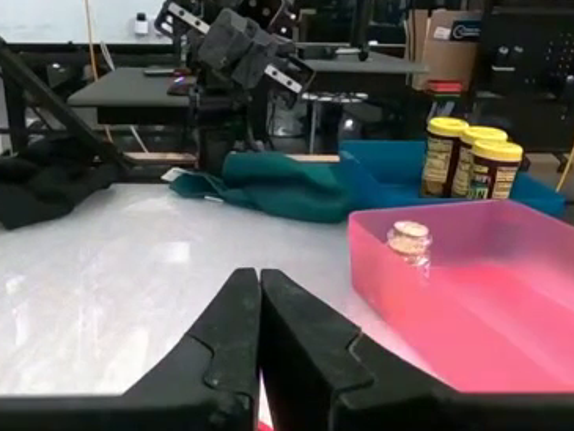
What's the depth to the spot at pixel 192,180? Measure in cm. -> 69.8 cm
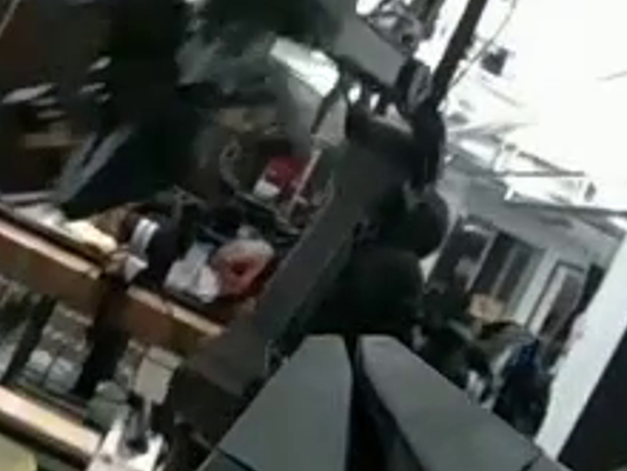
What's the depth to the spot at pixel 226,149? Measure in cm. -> 50.8 cm
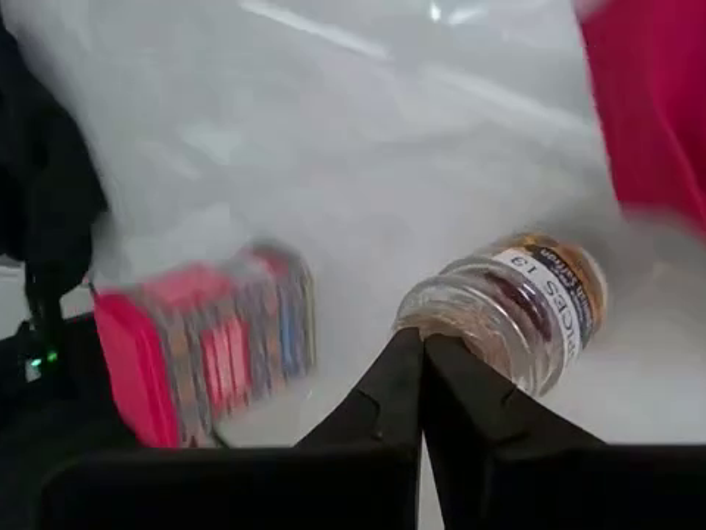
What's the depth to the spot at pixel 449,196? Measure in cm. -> 18.5 cm
